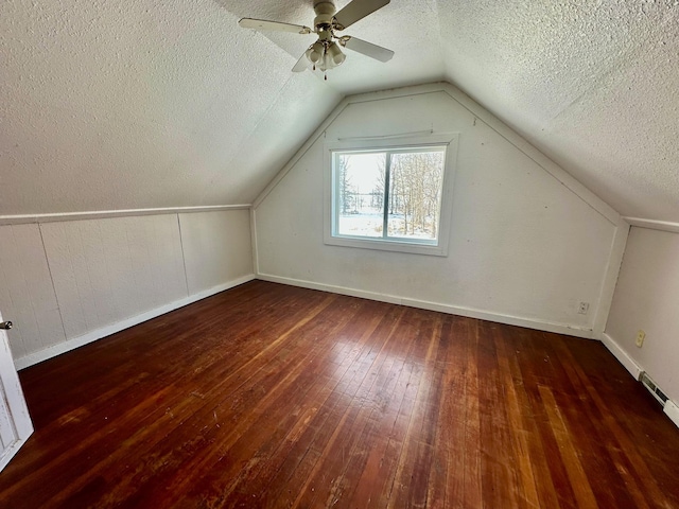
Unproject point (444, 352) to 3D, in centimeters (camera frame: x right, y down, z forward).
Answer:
(88, 82, 228)

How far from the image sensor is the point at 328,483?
1.24 metres

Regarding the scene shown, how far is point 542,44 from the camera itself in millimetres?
1171

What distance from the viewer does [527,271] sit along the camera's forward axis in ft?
8.59

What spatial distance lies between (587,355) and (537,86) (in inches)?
83.9

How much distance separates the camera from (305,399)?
1.75 m

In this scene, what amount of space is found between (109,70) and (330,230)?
7.93 ft

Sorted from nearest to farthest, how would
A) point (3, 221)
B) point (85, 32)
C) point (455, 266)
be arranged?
1. point (85, 32)
2. point (3, 221)
3. point (455, 266)

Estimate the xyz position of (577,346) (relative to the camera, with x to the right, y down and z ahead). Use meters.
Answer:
(2.09, 0.80, 2.38)

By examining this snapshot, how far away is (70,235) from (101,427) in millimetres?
1590

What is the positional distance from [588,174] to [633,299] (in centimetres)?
103

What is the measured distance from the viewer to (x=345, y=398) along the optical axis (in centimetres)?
177

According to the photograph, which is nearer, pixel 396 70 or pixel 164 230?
pixel 396 70

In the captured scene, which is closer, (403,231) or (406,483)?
(406,483)

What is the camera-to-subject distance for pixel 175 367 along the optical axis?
205cm

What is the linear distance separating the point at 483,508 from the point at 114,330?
10.1 ft

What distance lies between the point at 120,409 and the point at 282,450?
106 centimetres

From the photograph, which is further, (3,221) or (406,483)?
(3,221)

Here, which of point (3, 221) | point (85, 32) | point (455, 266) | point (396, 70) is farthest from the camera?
point (455, 266)

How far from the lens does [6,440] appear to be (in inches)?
51.8

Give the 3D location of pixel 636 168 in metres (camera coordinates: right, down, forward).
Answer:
(1.61, -0.47, 1.48)

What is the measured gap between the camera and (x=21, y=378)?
191 centimetres

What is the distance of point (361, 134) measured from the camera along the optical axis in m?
3.09
